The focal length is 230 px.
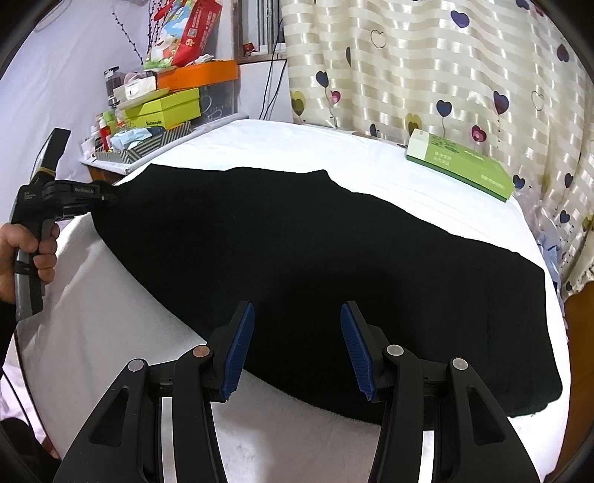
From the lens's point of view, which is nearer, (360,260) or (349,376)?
(349,376)

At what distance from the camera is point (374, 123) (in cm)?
50.1

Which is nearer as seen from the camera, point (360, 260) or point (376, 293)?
point (376, 293)

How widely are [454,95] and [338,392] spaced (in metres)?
0.630

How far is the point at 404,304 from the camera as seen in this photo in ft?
0.496

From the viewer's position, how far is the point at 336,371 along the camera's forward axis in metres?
0.124

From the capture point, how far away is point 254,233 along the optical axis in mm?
207

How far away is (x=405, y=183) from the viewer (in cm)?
31.1

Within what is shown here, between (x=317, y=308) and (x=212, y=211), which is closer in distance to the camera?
(x=317, y=308)

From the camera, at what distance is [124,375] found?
0.179 feet

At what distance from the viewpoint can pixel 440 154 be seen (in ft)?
1.118

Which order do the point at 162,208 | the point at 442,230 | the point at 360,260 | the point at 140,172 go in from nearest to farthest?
1. the point at 360,260
2. the point at 442,230
3. the point at 162,208
4. the point at 140,172

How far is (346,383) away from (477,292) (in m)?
0.137

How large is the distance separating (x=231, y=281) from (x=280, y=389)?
8.9cm

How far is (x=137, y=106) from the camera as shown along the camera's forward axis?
1.565ft

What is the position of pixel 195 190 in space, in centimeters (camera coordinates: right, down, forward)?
(-13.1, -7.8, 27.3)

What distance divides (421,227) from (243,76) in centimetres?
79.0

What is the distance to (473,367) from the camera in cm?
10.7

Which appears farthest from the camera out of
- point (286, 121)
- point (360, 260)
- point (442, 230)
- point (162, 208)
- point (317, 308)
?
point (286, 121)

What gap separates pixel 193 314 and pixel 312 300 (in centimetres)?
8.9

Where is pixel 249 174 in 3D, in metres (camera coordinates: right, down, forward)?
(-0.059, -0.097, 0.283)

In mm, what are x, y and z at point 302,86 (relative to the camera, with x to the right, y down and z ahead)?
(19, -416, 479)

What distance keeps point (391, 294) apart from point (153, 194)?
32.0 cm
